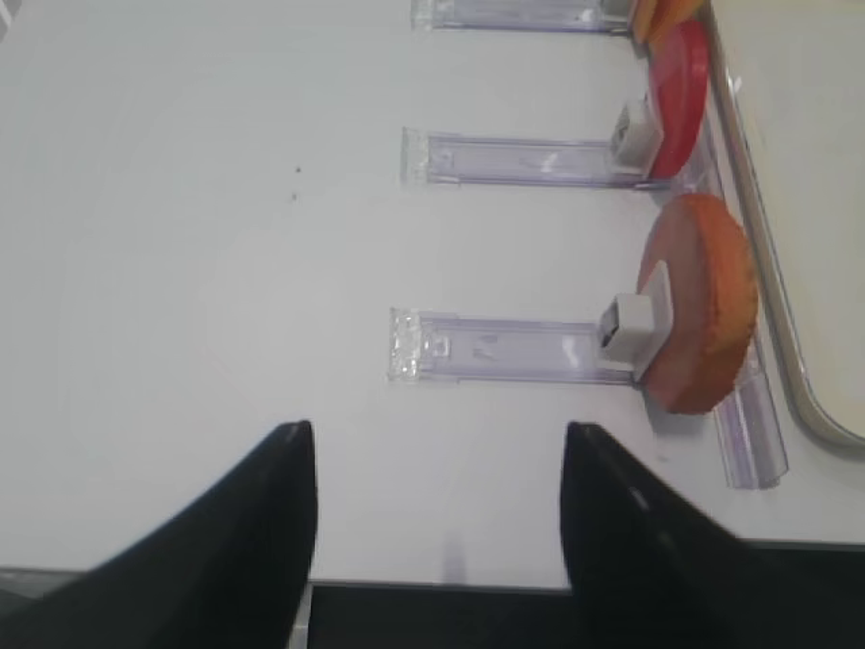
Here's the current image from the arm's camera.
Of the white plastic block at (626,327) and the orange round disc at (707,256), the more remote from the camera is the white plastic block.
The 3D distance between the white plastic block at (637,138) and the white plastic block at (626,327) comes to thirteen centimetres.
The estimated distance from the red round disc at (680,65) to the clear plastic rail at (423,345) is twenty centimetres.
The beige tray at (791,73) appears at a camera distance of forty-four centimetres.
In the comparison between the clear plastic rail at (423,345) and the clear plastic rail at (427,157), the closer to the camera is the clear plastic rail at (423,345).
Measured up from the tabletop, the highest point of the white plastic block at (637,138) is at five centimetres.
